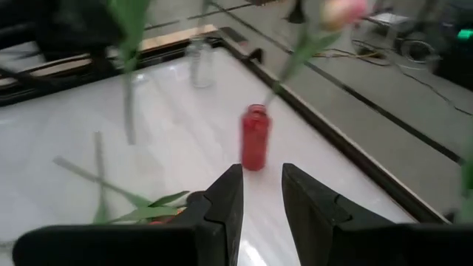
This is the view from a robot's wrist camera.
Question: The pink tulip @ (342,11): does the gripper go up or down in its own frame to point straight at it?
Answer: Up.

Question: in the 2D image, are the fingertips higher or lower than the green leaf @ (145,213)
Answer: Higher.

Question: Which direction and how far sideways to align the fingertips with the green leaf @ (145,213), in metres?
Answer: Left by 0.162 metres.

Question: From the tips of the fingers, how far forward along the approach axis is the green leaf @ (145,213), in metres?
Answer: Approx. 0.214 metres.

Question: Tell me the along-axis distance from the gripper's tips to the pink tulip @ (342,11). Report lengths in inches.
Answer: Approx. 6.9 inches.

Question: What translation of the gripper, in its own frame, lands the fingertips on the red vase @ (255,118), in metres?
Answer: Right by 0.014 metres, down by 0.060 metres, forward by 0.276 metres.

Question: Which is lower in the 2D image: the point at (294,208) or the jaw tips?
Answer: The point at (294,208).

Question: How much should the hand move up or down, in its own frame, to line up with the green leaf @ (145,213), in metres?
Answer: Down by 0.199 metres.

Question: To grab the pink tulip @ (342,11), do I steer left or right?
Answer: Right.

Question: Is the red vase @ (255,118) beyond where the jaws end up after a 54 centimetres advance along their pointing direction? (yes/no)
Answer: No.

